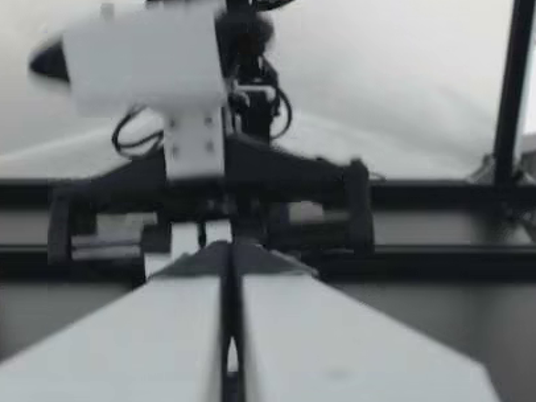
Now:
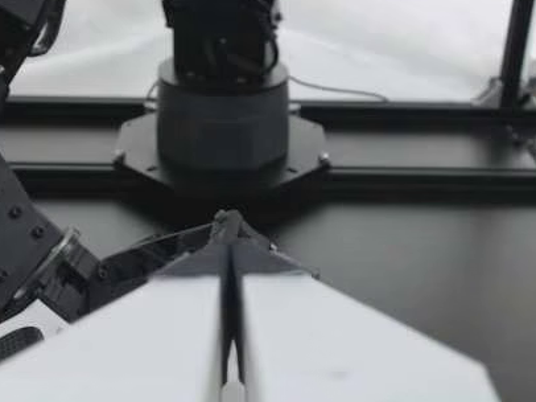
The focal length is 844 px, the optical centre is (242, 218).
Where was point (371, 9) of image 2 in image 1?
[367, 92]
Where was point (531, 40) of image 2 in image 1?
[521, 119]
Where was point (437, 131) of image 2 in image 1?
[434, 209]
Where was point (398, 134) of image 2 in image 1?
[395, 212]
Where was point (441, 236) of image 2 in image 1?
[439, 313]
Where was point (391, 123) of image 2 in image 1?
[389, 201]
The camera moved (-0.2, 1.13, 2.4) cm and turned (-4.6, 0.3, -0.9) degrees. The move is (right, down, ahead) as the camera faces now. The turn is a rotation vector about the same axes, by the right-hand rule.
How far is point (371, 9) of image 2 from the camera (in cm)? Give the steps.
Same point in image 1: (367, 92)
Lens distortion: small
Without the rotation = (367, 92) rotated by (4.6, -0.3, 0.9) degrees = (367, 24)
Disparity in y = 24 - 9 = 15 px
Pixels from centre = 24 - 218 = -194 px
Depth = (focal length * move down - pixels from centre * move ahead) / disparity = (844 * 1.13 - (-194) * 2.4) / 15 = (953.72 - (-465.6)) / 15 = 1419.32 / 15 = 94.6 cm
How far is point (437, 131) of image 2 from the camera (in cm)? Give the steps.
Same point in image 1: (434, 209)
Lens distortion: small
Without the rotation = (434, 209) rotated by (4.6, -0.3, 0.9) degrees = (431, 144)
Disparity in y = 144 - 131 = 13 px
Pixels from centre = 144 - 218 = -74 px
Depth = (focal length * move down - pixels from centre * move ahead) / disparity = (844 * 1.13 - (-74) * 2.4) / 13 = (953.72 - (-177.6)) / 13 = 1131.32 / 13 = 87.0 cm
